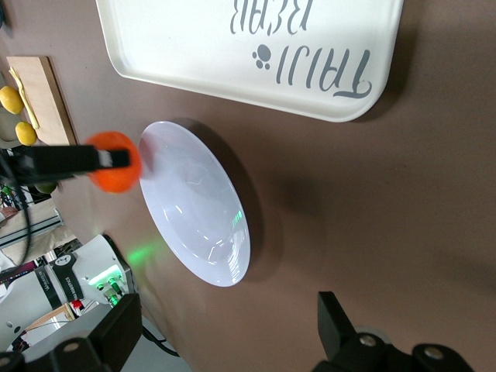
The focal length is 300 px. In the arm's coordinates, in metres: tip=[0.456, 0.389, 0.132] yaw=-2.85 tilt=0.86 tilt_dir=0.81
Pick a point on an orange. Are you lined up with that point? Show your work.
Orange: pixel (116, 181)
Spot straight below the gripper: (348, 204)
Offset right in the image: about -0.271 m
Offset up in the image: about -0.046 m (measured in the arm's xy plane; from this camera angle, the point appears above the landing spot)
Image right, in the arm's axes = (cos(yaw), sin(yaw)) = (cos(-2.85), sin(-2.85)) = (-0.958, -0.287)
Image up, in the arm's axes = (-sin(yaw), cos(yaw)) = (0.287, -0.958)
Move = offset right * image right + offset up * image up = -0.271 * (-0.958, -0.287) + (-0.046) * (0.287, -0.958) = (0.246, 0.122) m
New position = tip + move = (0.456, 0.389) + (0.246, 0.122) = (0.702, 0.511) m
Length of the move = sqrt(0.246^2 + 0.122^2) = 0.275 m
Lined up (within 0.02 m)? 0.275 >= 0.02, so no
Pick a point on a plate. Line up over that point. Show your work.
Plate: pixel (197, 205)
Spot straight below the gripper: (348, 204)
Offset right in the image: about -0.201 m
Offset up in the image: about -0.084 m
Image right, in the arm's axes = (cos(yaw), sin(yaw)) = (cos(-2.85), sin(-2.85)) = (-0.958, -0.287)
Image up, in the arm's axes = (-sin(yaw), cos(yaw)) = (0.287, -0.958)
Move = offset right * image right + offset up * image up = -0.201 * (-0.958, -0.287) + (-0.084) * (0.287, -0.958) = (0.168, 0.138) m
New position = tip + move = (0.456, 0.389) + (0.168, 0.138) = (0.624, 0.527) m
Length of the move = sqrt(0.168^2 + 0.138^2) = 0.217 m
Lined up already (within 0.02 m)? 0.217 >= 0.02, so no
